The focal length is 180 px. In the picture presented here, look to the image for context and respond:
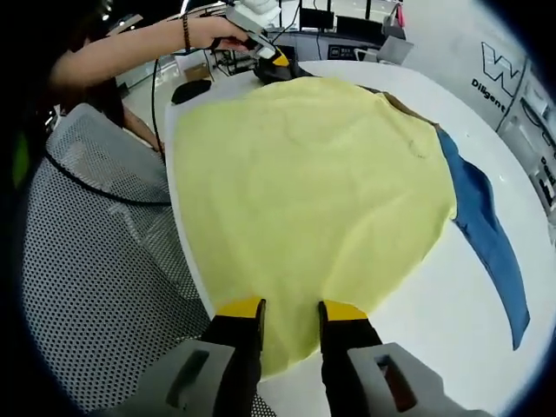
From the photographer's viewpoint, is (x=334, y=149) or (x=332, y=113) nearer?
(x=334, y=149)

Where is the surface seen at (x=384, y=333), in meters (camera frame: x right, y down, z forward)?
(0.073, 0.088, 0.105)

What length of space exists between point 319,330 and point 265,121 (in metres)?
0.243

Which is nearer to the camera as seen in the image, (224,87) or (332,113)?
(332,113)

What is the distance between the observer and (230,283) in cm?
12.9

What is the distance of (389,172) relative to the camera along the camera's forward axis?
0.578 ft

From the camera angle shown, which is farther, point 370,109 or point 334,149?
point 370,109

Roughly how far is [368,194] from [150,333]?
234 mm

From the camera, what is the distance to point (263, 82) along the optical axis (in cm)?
30.6

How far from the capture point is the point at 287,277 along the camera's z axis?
0.427 feet

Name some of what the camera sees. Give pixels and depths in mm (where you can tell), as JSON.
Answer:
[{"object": "yellow garment", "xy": [313, 191], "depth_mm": 165}, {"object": "white table", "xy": [452, 304]}]

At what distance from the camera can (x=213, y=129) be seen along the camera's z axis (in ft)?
0.723

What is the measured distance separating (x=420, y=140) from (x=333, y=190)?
0.187 metres

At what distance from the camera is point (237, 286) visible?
0.128 metres

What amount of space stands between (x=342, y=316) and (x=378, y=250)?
0.232 feet

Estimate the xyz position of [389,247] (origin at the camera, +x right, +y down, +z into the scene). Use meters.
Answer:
(0.085, 0.025, 0.137)

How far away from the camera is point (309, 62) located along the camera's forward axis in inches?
15.91

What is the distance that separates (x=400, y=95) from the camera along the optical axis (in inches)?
11.93
